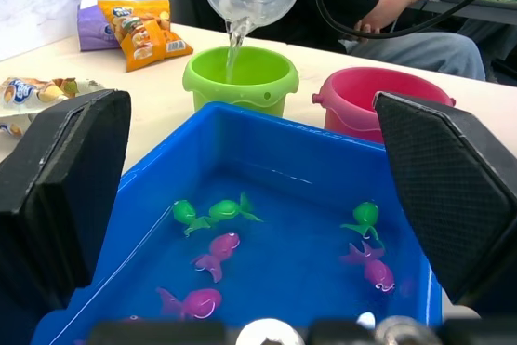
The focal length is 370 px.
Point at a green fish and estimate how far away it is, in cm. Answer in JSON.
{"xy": [184, 214], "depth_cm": 28.7}
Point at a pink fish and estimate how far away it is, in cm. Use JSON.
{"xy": [377, 271], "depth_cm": 24.9}
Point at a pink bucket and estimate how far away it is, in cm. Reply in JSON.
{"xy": [348, 110], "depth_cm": 31.4}
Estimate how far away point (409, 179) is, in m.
0.082
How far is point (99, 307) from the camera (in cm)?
22.5
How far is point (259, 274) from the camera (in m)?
0.254
